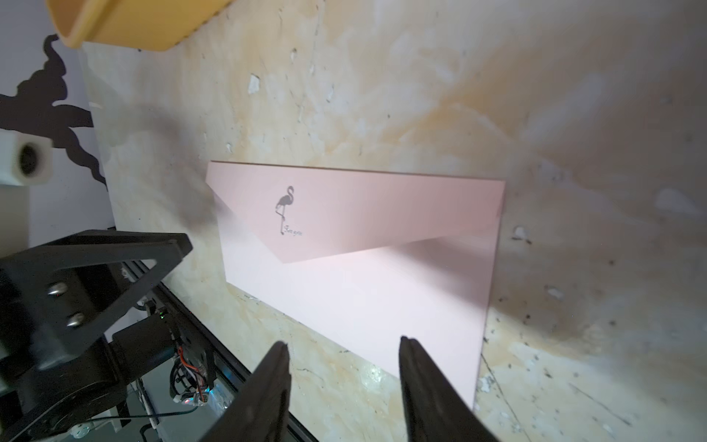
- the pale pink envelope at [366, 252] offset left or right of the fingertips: right by 0.5 in
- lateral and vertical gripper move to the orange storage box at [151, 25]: left by 5.3 in, then up by 4.7 in
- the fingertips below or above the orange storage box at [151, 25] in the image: below
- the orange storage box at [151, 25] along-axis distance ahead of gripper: 5.5 in
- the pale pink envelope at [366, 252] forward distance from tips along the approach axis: 2.2 in
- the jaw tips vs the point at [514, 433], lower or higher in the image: higher
